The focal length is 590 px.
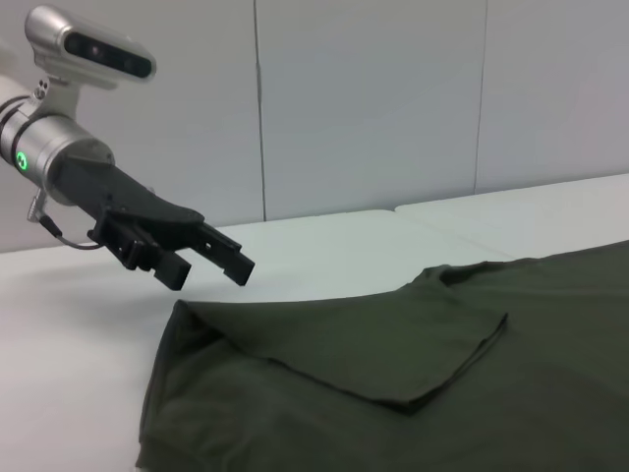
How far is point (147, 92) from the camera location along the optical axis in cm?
78.7

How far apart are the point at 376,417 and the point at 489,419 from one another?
7.4cm

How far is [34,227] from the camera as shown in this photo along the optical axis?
77.3 cm

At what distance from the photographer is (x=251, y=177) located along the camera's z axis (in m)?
0.882

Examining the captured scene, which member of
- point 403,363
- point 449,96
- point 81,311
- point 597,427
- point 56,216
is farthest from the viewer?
point 449,96

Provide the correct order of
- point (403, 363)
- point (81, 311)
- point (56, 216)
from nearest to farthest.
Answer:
point (403, 363), point (81, 311), point (56, 216)

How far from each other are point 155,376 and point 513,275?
1.291 feet

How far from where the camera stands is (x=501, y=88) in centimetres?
102.7

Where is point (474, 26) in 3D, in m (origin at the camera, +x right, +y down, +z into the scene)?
(0.247, -0.340, 0.966)

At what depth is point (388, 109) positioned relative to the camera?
3.112ft

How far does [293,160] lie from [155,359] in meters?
0.488

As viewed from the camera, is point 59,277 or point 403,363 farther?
point 59,277

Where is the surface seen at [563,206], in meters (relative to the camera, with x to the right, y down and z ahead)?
(0.395, -0.050, 0.976)

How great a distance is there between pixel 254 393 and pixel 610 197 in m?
0.827

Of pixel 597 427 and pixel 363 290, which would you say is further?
pixel 363 290

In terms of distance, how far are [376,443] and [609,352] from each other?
0.751 feet

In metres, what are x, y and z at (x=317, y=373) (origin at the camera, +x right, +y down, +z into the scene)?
(-0.002, 0.103, 0.452)

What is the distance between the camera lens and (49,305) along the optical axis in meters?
0.597

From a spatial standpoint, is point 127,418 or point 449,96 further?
point 449,96

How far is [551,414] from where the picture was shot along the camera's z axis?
401mm

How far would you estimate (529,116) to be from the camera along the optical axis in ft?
3.516

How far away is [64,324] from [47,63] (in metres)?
0.231

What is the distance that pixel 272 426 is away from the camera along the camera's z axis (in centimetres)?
38.8
